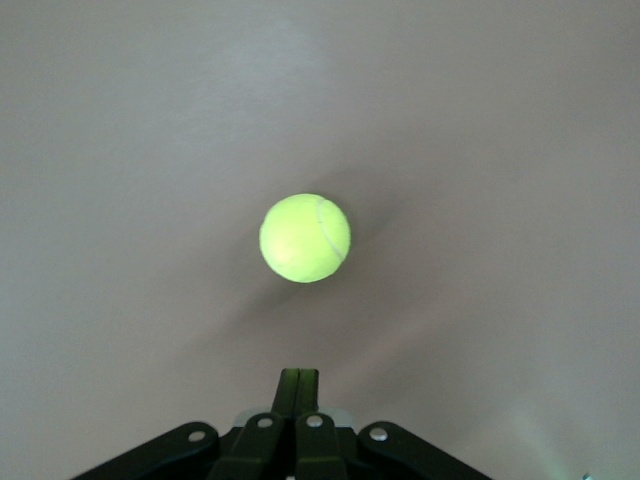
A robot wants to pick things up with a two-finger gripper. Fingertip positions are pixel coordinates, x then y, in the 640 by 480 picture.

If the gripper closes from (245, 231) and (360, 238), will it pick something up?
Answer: Yes

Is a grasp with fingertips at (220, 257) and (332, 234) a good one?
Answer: No

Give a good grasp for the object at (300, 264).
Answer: [[249, 250], [359, 220]]

